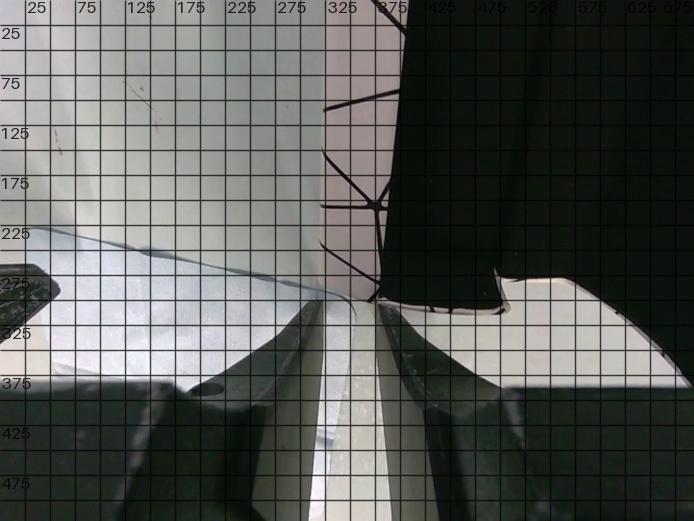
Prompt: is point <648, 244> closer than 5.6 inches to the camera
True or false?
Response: true

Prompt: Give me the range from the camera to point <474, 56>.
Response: around 4.4 inches

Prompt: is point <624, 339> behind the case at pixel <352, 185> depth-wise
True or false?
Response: true

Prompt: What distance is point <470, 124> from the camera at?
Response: around 4.7 inches

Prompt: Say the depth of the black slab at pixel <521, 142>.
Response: around 4.6 inches

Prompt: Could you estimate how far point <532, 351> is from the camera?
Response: around 5.8 inches

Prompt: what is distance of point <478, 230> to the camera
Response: around 5.1 inches

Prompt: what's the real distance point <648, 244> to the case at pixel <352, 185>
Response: around 3.2 inches

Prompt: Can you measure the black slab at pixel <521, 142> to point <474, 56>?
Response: around 1.0 inches

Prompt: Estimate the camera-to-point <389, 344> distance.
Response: around 4.1 inches

